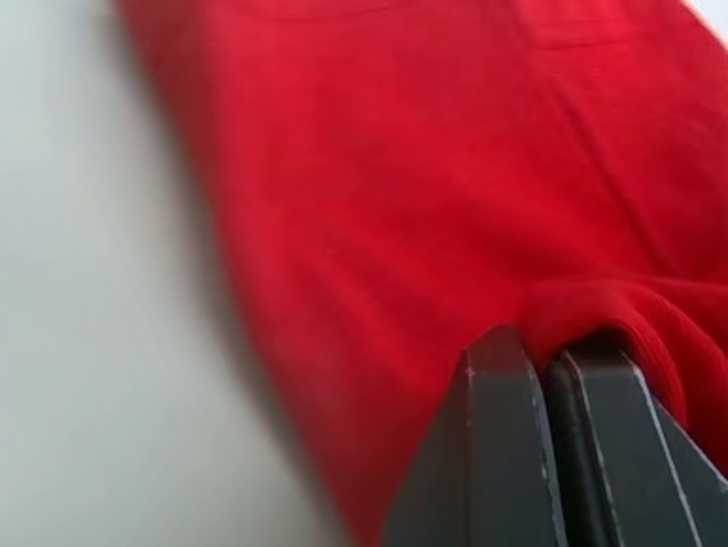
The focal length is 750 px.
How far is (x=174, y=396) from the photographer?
0.384 ft

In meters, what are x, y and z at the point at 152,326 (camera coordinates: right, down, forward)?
(-0.034, 0.008, 0.124)

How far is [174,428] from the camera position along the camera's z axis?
11.4cm

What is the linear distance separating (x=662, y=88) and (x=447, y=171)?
74mm

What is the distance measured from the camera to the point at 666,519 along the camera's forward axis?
5.8cm

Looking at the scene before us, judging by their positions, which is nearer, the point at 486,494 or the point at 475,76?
the point at 486,494

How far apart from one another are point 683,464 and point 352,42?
0.13 meters

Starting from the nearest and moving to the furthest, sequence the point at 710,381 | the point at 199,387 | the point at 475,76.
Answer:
the point at 710,381
the point at 199,387
the point at 475,76

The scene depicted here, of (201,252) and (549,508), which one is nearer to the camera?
(549,508)

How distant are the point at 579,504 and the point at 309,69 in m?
0.11

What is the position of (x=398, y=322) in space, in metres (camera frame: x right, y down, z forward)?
(0.005, 0.008, 0.114)

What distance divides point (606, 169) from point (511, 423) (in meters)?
0.11

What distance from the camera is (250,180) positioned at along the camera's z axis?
5.07 inches

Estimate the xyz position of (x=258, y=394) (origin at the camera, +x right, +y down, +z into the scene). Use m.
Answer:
(-0.016, 0.019, 0.120)

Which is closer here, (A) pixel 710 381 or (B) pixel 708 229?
(A) pixel 710 381

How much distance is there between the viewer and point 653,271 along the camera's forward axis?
0.468 ft

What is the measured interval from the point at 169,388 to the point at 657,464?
7.8 cm

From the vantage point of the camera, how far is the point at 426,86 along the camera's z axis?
162mm

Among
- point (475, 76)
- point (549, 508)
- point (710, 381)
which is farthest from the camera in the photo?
point (475, 76)

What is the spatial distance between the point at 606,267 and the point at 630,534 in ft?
0.28

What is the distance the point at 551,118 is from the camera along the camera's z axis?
0.16 m

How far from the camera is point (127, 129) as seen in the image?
148 mm

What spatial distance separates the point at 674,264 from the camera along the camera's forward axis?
0.478ft
